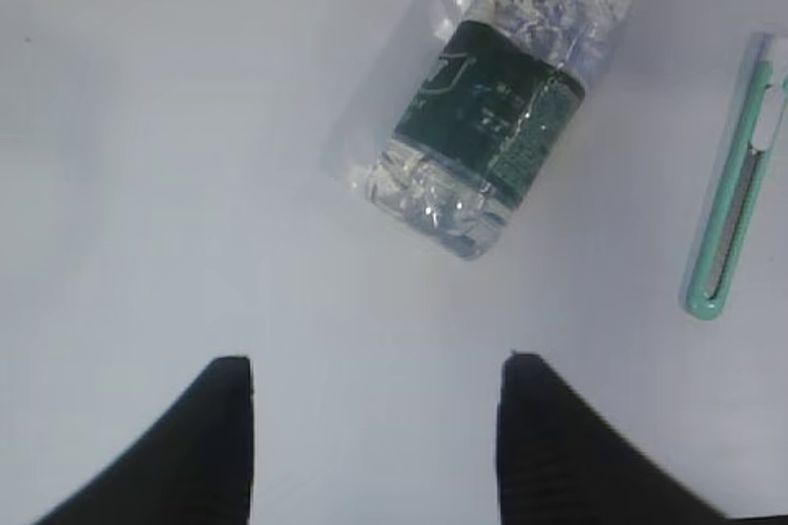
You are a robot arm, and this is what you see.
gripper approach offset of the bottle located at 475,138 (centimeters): 19
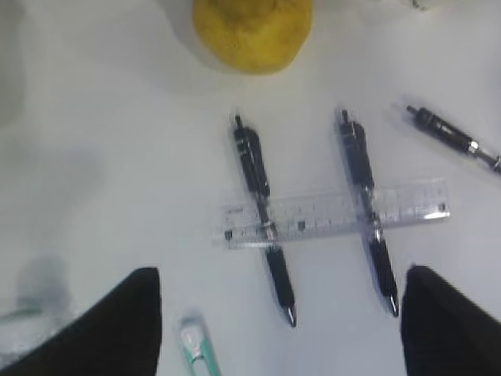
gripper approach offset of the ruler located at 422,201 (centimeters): 22
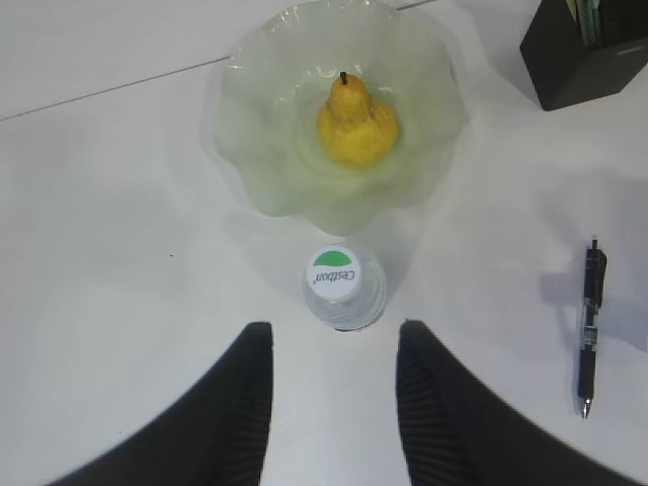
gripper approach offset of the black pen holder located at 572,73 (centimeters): 32
